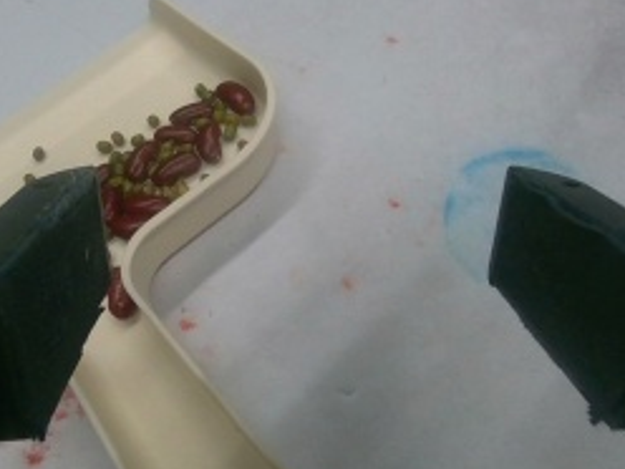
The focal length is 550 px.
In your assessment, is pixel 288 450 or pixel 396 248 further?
pixel 396 248

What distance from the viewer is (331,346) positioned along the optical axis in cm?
14.2

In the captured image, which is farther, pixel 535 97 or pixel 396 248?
pixel 535 97

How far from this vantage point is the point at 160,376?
0.469 ft

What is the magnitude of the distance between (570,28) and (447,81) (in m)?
0.05

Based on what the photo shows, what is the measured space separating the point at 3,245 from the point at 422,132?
0.434ft

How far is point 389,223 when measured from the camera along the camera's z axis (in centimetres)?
15.9

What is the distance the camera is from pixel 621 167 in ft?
0.53

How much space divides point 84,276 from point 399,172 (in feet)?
0.34

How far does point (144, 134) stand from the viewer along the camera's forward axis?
18.8cm

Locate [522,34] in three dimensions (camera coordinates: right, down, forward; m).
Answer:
(0.072, -0.069, 0.193)

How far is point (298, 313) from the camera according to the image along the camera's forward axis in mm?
148

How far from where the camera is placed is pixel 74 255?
8.9 cm

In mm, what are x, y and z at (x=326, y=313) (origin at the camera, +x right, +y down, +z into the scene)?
(3, 21, 147)

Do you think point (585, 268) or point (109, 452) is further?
point (109, 452)

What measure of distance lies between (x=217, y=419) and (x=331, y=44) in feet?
0.46

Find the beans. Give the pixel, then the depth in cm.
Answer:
[172, 162], 17.6 cm

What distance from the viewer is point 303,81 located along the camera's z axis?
0.20m
